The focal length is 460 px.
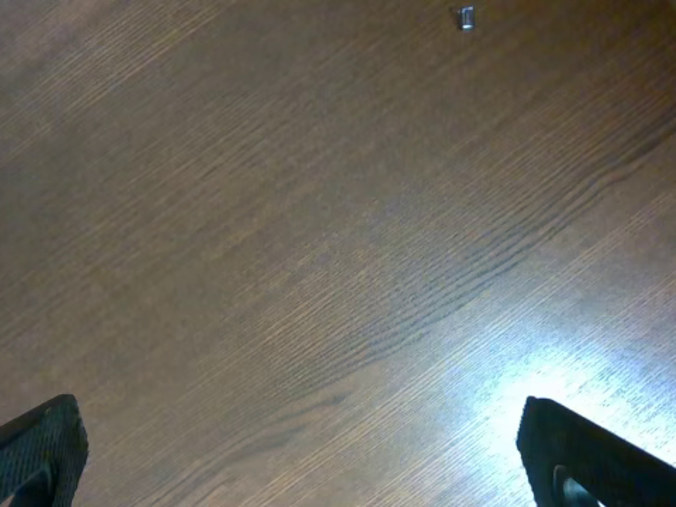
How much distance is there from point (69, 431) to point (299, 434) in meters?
0.254

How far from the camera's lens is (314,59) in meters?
0.326

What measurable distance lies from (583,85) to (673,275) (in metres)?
0.156

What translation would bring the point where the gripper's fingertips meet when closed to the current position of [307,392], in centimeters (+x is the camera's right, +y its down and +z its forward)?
(-1.5, 6.3, 22.7)

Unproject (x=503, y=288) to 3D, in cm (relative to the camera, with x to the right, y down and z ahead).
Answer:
(11.9, 2.5, 33.9)

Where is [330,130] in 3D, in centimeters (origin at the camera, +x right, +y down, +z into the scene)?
(-0.6, -8.8, 32.7)

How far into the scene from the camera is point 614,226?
0.349m

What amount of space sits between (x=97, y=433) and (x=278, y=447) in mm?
126

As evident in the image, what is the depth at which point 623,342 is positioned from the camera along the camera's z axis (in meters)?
0.348

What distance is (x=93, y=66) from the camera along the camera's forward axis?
1.013ft

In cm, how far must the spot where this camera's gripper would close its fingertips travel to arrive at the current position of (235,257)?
23.5

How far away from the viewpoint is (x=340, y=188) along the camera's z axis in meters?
0.327

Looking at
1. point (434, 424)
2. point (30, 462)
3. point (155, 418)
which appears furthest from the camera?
point (434, 424)

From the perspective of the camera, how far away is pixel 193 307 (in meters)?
0.314

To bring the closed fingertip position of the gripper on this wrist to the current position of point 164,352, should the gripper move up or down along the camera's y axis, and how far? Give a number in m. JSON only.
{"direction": "down", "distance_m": 0.035}

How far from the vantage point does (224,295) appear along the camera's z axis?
31.7 centimetres

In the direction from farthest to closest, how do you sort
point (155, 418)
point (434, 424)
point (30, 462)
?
point (434, 424) > point (155, 418) > point (30, 462)

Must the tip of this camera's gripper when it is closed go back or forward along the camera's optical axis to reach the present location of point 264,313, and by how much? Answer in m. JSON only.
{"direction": "forward", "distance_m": 0.225}

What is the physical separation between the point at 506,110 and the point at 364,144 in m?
0.108

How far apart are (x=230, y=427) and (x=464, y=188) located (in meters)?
0.238

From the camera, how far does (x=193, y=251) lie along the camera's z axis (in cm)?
31.5

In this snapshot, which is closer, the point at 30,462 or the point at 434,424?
the point at 30,462

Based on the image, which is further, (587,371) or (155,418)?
(587,371)

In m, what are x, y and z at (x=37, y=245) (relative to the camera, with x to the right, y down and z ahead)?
(-0.210, -0.005, 0.303)

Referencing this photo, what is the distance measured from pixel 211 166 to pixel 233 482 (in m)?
0.222

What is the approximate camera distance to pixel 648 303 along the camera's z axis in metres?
0.351

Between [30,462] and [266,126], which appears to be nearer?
[30,462]
